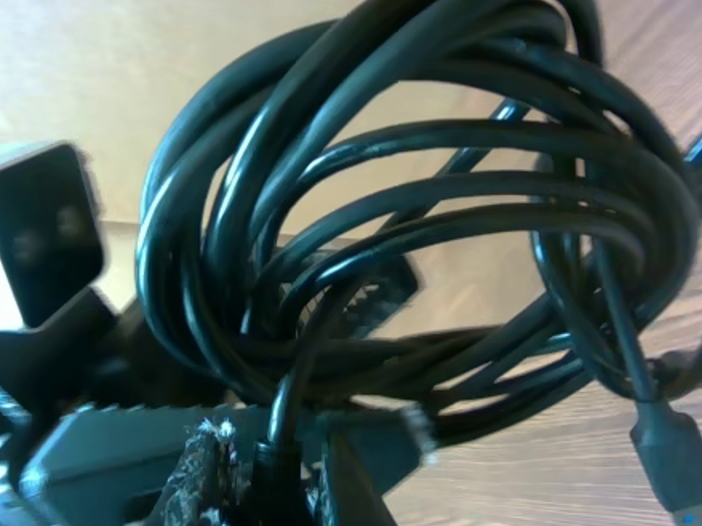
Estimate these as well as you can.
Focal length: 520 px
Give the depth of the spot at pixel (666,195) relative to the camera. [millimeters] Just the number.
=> 121
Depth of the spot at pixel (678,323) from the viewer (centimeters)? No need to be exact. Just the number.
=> 40
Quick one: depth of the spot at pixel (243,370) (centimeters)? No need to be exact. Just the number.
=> 11
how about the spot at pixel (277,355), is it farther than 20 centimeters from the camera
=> nope
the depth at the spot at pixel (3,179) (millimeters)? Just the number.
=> 110
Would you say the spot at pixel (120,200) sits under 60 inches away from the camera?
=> yep
